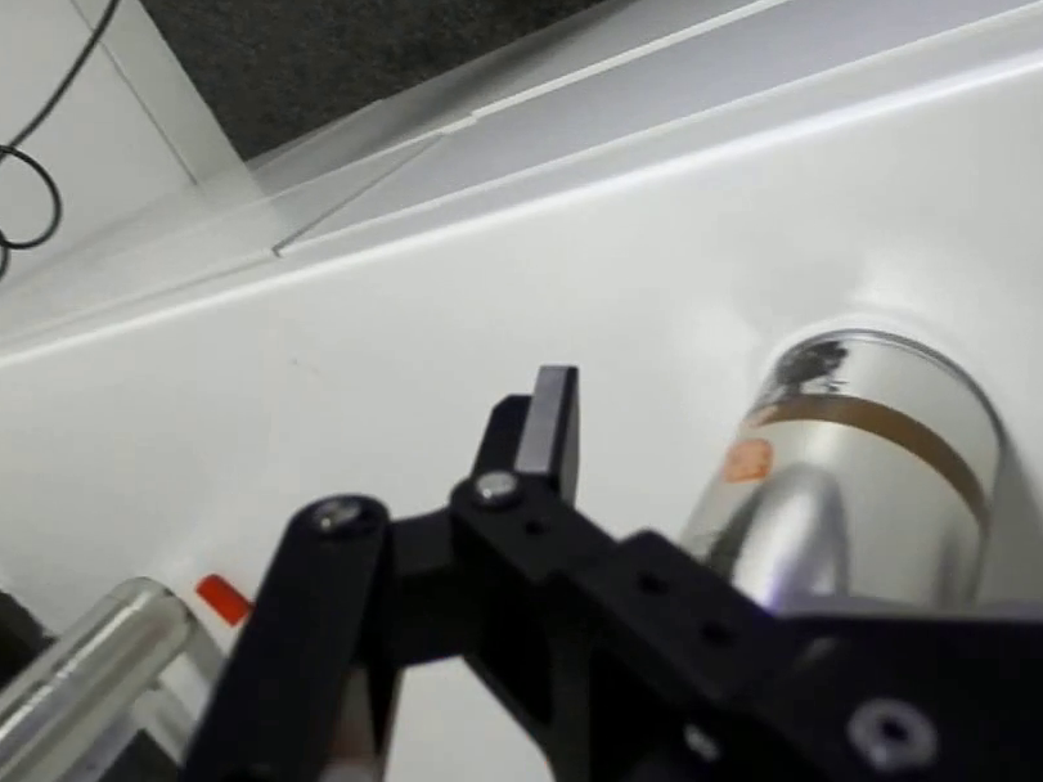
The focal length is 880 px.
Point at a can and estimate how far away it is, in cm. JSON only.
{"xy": [873, 486], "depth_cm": 20.9}
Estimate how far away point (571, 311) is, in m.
0.308
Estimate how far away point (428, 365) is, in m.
0.364
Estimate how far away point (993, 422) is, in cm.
25.4
